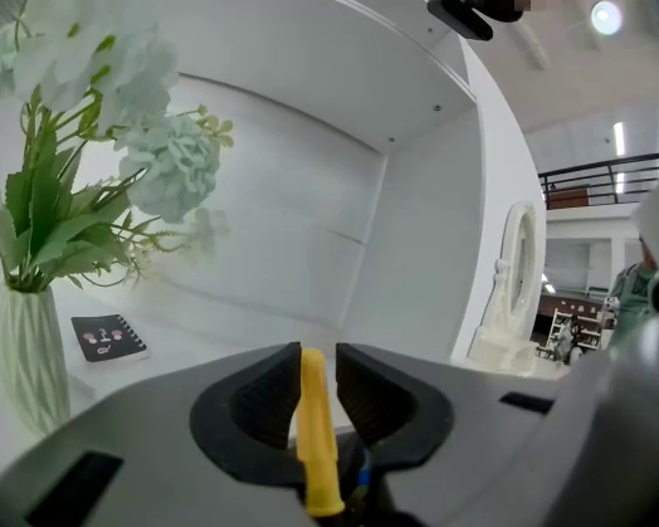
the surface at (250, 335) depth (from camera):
33 centimeters
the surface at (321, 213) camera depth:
38 centimeters
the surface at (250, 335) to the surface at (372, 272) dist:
27 centimeters
